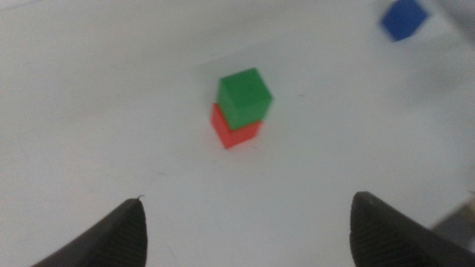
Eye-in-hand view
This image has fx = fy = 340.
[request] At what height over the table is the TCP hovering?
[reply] To bring its tips level with the table, the hand must descend 305 mm.
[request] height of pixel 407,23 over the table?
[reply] Measured up from the table, pixel 407,23 is at 25 mm.
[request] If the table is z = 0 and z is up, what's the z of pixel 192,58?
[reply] Measured up from the table, pixel 192,58 is at 0 mm.
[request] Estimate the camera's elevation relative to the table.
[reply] The camera is 423 mm above the table.
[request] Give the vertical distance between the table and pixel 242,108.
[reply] Measured up from the table, pixel 242,108 is at 96 mm.
